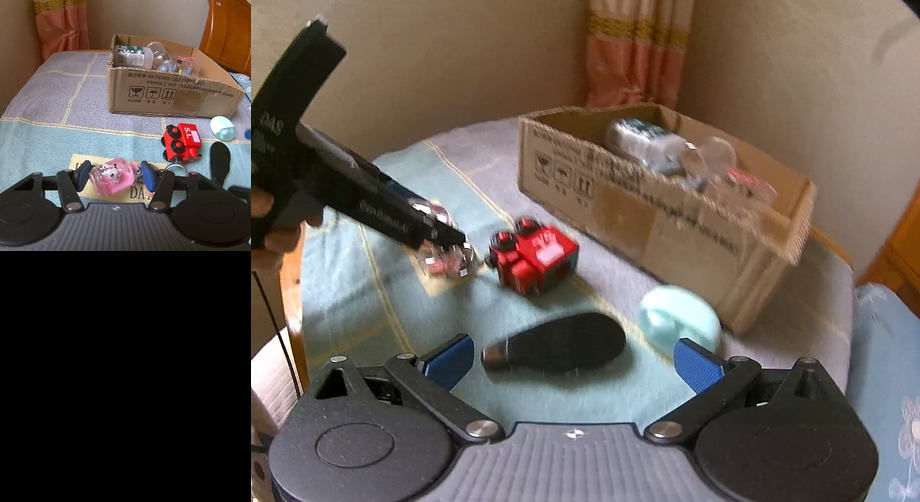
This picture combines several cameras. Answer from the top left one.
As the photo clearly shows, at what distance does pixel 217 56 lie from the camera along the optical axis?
25.92 inches

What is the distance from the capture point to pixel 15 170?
0.452 feet

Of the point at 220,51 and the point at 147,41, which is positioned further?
the point at 220,51

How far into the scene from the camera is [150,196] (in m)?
0.144

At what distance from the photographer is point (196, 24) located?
0.682 metres

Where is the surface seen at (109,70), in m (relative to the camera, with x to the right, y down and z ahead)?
(-0.019, -0.068, 0.169)

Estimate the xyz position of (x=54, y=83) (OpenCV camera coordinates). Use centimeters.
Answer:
(-14.2, -8.5, 25.9)

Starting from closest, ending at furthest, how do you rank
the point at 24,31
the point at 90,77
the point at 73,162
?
the point at 73,162
the point at 90,77
the point at 24,31

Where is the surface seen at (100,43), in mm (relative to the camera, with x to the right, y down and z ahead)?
(-154, -539, 822)

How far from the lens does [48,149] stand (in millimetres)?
168

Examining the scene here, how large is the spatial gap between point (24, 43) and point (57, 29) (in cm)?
15.5

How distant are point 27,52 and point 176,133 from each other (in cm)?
65.3

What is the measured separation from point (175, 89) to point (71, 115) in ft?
0.525

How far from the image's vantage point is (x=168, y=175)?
0.092 meters

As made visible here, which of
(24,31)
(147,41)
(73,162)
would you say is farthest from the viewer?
(24,31)

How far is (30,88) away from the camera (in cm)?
24.2

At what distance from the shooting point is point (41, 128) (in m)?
0.187

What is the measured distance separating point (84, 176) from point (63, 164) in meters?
0.059

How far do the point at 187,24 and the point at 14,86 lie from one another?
101.9 cm

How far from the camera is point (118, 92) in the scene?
0.194m

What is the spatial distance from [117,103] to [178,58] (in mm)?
207

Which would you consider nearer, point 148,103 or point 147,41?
point 148,103

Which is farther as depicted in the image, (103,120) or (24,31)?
(24,31)
